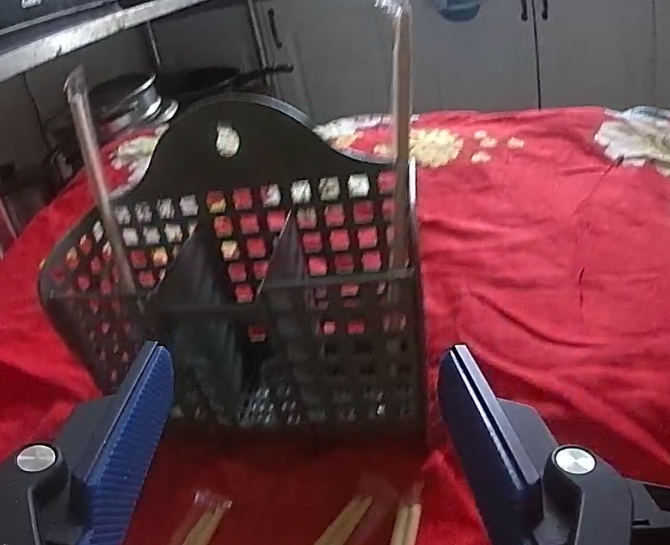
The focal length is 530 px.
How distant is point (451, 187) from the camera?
446 millimetres

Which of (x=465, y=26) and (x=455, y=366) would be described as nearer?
(x=455, y=366)

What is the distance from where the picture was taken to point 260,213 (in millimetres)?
264

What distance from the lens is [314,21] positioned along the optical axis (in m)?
1.445

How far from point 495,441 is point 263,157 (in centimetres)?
19.3

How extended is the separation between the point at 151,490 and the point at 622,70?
5.480 ft

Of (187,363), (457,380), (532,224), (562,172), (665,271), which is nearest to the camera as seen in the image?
(457,380)

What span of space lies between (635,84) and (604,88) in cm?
11.2

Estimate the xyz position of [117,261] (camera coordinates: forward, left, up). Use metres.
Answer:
(0.272, 0.118, 0.005)

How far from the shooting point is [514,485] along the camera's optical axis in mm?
76

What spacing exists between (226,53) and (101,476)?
162.5 cm

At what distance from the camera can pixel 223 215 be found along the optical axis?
0.267 m

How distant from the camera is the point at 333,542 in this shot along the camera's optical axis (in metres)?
0.211

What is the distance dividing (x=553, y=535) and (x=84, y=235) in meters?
0.255

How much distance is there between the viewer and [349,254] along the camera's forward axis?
27.0 cm

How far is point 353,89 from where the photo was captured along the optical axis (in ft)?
5.120

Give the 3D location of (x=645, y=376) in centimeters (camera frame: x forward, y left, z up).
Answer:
(23.4, -15.9, -5.6)

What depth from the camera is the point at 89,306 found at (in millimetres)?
223

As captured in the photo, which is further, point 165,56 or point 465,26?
point 165,56

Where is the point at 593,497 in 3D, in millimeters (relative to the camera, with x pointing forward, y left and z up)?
(68, -39, -35)

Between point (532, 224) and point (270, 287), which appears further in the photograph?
point (532, 224)

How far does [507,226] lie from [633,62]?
1395 mm

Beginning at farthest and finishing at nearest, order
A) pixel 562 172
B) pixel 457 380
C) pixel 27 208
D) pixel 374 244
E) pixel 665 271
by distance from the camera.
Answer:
pixel 27 208 → pixel 562 172 → pixel 665 271 → pixel 374 244 → pixel 457 380
